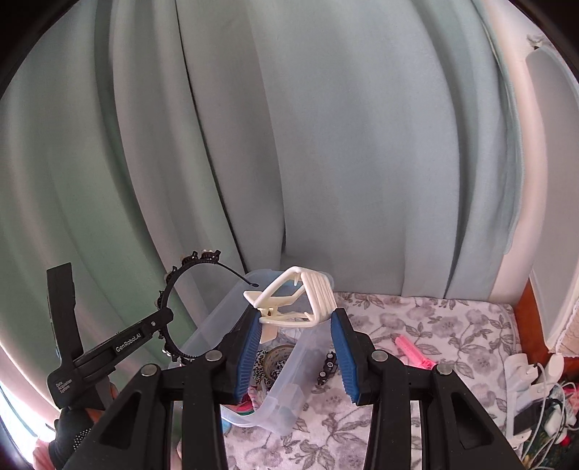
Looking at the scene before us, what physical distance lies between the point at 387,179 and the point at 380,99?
0.140m

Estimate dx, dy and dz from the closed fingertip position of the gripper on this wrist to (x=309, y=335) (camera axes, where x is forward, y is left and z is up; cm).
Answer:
(17.7, -2.2, -8.0)

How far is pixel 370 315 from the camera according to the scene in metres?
0.497

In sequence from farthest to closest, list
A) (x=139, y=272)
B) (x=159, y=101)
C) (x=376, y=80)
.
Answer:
(x=139, y=272)
(x=159, y=101)
(x=376, y=80)

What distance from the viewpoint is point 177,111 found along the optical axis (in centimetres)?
31.5

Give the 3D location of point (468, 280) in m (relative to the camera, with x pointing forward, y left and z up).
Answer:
(0.376, -0.388, -0.057)

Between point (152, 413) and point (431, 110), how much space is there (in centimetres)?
40.0

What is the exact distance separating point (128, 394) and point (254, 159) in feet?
1.416

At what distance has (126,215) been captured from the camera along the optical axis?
1.097ft

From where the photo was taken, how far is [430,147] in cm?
26.1

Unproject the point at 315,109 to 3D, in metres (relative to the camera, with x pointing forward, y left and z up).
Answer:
(0.301, -0.036, 0.232)

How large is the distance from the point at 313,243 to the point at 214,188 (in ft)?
0.797

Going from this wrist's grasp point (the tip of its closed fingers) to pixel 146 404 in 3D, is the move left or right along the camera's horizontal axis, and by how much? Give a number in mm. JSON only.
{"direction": "left", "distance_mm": 47}

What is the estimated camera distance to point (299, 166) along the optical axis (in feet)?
1.212

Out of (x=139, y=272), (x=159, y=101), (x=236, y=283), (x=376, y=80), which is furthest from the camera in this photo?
(x=236, y=283)

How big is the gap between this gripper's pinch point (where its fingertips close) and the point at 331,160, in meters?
0.301

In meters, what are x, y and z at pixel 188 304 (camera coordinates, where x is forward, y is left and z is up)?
(0.408, 0.212, -0.100)

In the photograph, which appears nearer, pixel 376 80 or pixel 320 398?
pixel 376 80

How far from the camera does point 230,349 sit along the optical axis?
0.083 m

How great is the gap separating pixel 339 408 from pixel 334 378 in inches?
2.69

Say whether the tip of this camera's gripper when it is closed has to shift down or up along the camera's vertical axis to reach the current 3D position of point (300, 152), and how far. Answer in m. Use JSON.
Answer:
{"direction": "up", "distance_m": 0.212}

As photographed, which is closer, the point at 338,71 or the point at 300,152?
the point at 338,71

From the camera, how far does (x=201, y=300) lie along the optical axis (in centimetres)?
43.4

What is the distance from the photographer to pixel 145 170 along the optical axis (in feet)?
0.995

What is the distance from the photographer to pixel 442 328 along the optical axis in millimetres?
389

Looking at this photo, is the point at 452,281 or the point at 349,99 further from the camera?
the point at 452,281

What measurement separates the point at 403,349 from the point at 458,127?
0.418 m
